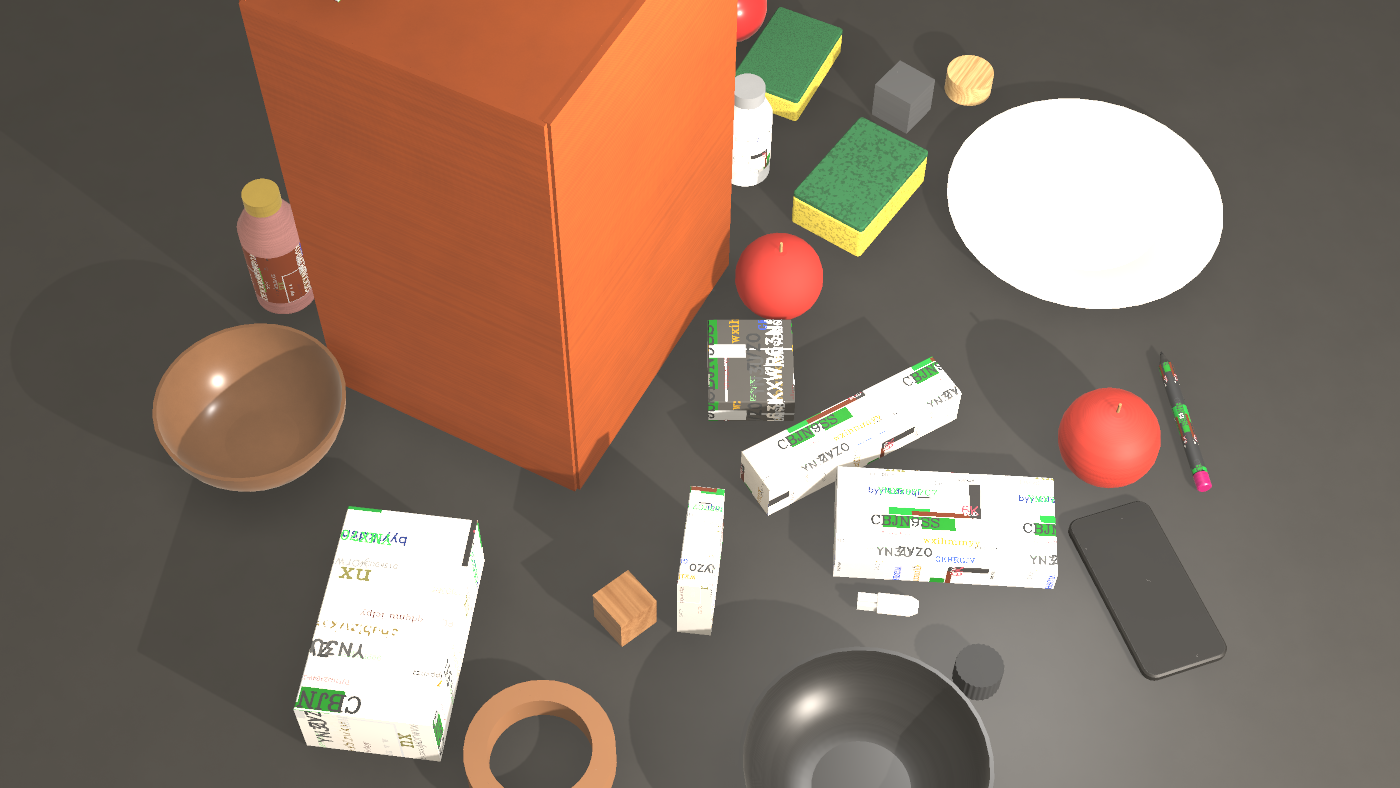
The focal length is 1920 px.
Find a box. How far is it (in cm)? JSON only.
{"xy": [945, 527], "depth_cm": 148.4}
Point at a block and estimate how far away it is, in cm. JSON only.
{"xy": [624, 608], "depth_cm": 143.1}
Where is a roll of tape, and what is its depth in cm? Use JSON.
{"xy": [534, 704], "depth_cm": 140.3}
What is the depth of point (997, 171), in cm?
171.3
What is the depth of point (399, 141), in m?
1.269
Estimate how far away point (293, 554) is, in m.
1.494
